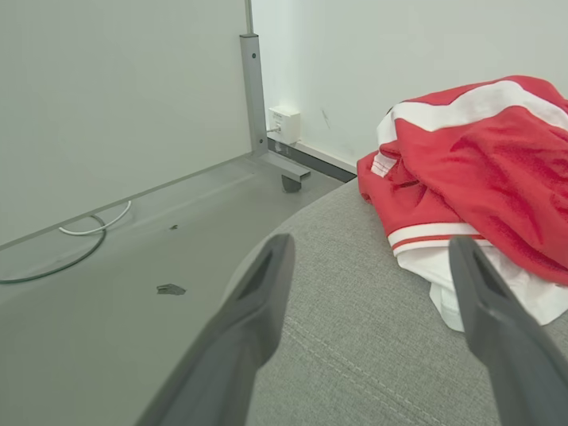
1. depth from camera for pixel (327, 176)
In mm, please.
About 1165mm from the camera.
2. Depth to pixel (299, 396), please. In mm, please.
Looks like 233mm.
3. Need to know if pixel (551, 65) is further from the camera than pixel (214, 418). Answer yes or no.
Yes.
4. Estimate the distance from the camera to pixel (553, 37). In mm, please.
It's roughly 603mm from the lens.
